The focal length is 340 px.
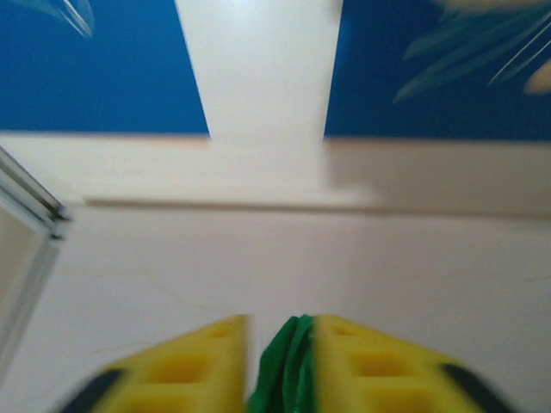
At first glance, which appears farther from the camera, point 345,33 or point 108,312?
point 108,312

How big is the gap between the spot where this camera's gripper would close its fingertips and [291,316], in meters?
0.316

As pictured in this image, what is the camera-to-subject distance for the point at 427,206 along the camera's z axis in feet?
1.524

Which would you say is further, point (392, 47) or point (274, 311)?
point (274, 311)

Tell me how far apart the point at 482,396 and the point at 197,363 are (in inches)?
2.11

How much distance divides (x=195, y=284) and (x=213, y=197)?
0.398ft

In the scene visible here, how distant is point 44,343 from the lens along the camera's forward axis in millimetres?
384

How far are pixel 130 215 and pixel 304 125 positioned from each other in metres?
0.282

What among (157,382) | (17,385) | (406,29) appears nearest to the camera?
(157,382)

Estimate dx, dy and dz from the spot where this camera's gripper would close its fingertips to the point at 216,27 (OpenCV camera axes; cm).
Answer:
(-4.8, -17.5, 17.1)

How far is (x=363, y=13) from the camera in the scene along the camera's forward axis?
0.818ft

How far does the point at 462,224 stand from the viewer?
459 millimetres

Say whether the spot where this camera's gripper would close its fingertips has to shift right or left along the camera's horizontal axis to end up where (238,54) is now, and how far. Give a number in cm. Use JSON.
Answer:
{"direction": "left", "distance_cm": 3.3}

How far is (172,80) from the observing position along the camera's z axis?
0.309m

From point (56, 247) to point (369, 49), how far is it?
45.9cm

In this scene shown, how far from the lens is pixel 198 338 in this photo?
0.251 ft

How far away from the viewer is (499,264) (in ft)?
1.398

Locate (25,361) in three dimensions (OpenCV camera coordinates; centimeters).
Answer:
(-27.9, 17.4, 37.3)

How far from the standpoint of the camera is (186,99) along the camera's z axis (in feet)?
1.072

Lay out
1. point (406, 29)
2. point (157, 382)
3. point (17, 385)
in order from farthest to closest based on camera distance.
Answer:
1. point (17, 385)
2. point (406, 29)
3. point (157, 382)

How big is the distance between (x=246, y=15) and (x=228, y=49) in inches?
1.30

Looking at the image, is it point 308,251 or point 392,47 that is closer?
point 392,47

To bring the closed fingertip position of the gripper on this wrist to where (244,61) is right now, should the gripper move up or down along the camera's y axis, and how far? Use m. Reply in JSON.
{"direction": "up", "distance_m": 0.159}

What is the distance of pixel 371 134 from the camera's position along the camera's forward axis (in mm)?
357

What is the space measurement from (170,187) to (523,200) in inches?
18.38

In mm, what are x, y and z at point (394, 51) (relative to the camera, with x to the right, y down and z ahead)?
(97, -127, 274)

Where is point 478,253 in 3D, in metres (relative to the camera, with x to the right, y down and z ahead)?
(0.262, 0.061, 0.435)
